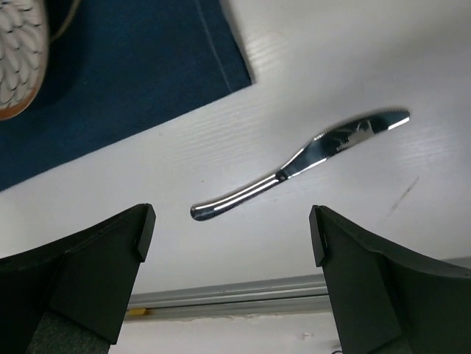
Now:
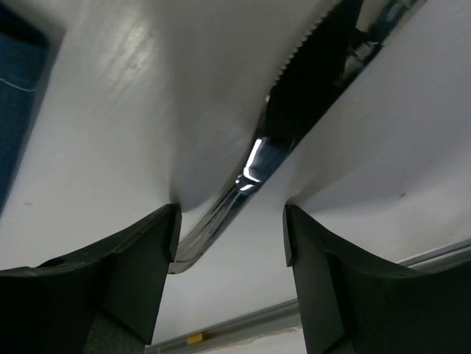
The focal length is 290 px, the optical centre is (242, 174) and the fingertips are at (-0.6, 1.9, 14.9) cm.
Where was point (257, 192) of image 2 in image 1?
[282, 182]
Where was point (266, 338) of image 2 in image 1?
[203, 319]
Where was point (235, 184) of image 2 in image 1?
[271, 175]
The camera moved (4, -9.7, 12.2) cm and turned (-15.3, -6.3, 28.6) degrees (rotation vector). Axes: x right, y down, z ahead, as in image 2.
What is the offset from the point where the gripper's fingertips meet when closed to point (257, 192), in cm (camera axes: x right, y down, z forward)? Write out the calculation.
In image 1: (282, 182)
Lens distortion: small
Without the rotation = (282, 182) rotated by (15.3, 6.3, -28.6) degrees = (295, 76)
Shift in y = 76 - 192 = -116 px
Pixels from centre = 76 - 174 = -98 px
Depth = (focal length * move down - pixels from centre * move ahead) / shift = (290 * (-9.7) - (-98) * 12.2) / (-116) = (-2813 - (-1195.6)) / (-116) = -1617.4 / (-116) = 13.9 cm
Right of the camera = (x - centre x) * depth / focal length = (257 - 242) * 13.9 / 290 = 0.7 cm
Down from the camera = (y - centre y) * depth / focal length = (192 - 174) * 13.9 / 290 = 0.9 cm
Offset = (right, down, depth) - fingertips = (0.7, 0.9, 13.9) - (-0.6, 1.9, 14.9) = (1.3, -1.0, -1.0) cm
Between the fingers? maybe
